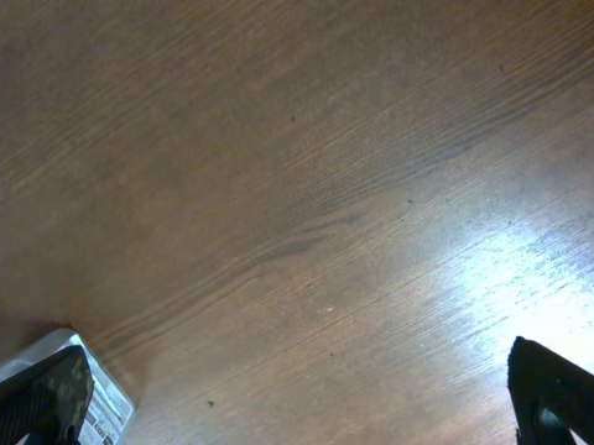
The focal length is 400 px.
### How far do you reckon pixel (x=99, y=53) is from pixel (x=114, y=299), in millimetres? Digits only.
209

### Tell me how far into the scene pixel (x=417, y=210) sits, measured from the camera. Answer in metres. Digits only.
0.344

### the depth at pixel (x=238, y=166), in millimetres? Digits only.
332

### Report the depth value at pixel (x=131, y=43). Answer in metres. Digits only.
0.311

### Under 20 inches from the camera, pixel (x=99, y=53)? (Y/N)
Y

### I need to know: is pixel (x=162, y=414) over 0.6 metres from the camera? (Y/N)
N

